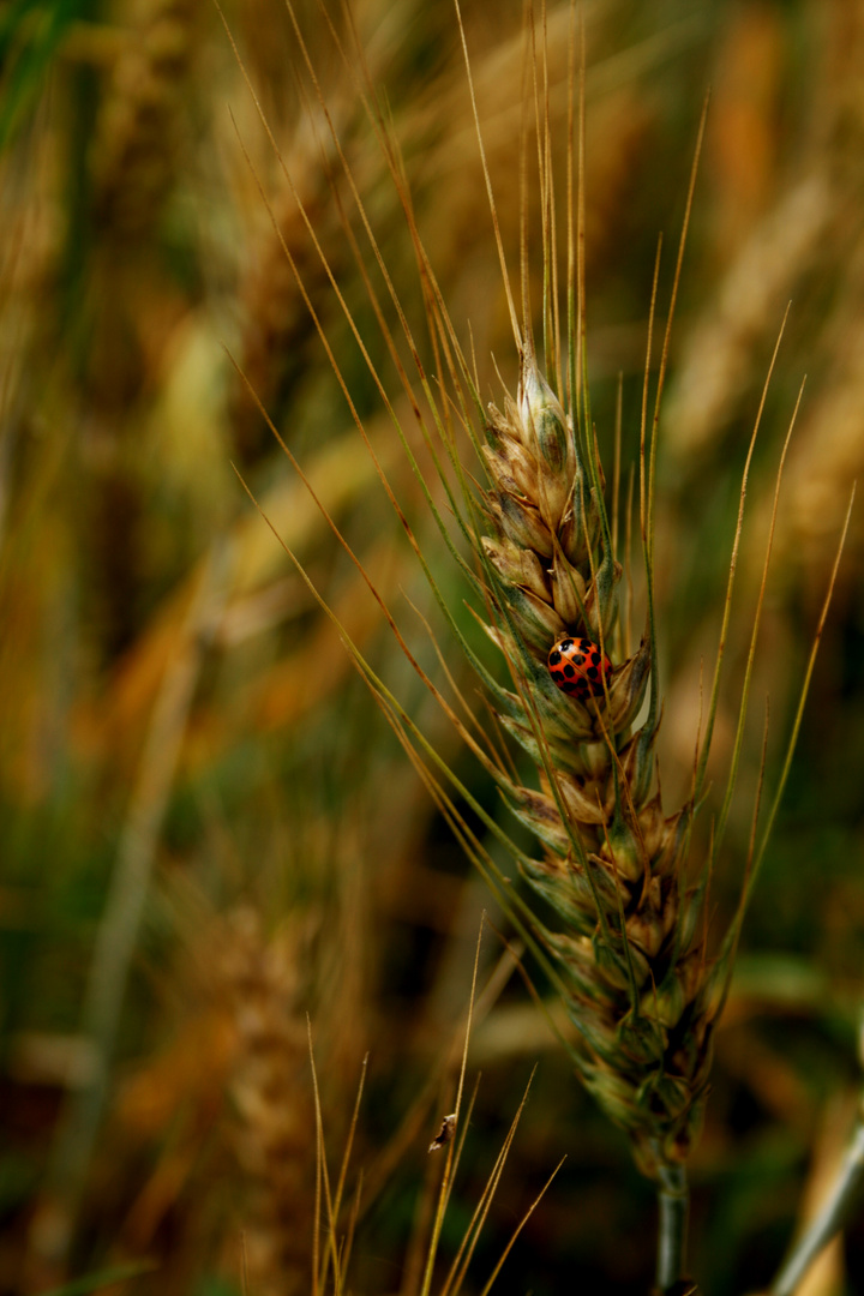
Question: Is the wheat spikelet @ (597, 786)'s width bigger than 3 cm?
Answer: no

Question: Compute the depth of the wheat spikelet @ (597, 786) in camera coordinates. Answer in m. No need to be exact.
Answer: about 0.12 m

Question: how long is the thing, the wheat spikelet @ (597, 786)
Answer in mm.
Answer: about 80 mm

